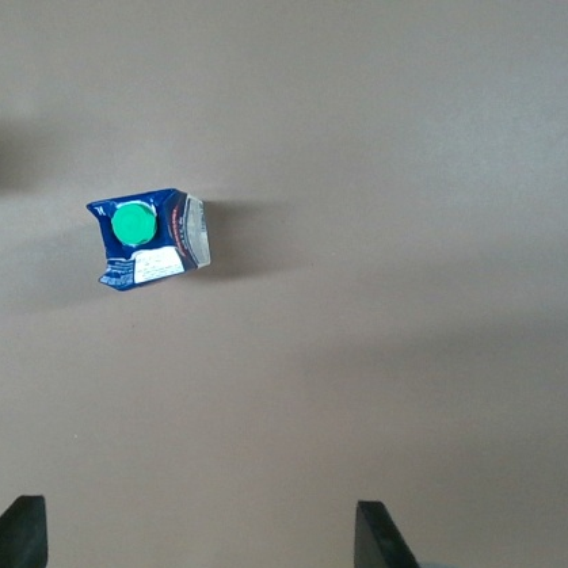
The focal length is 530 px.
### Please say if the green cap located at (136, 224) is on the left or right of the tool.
left

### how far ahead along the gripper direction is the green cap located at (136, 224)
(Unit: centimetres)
23.7 cm

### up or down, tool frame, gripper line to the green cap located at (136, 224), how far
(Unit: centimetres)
12.1 cm up

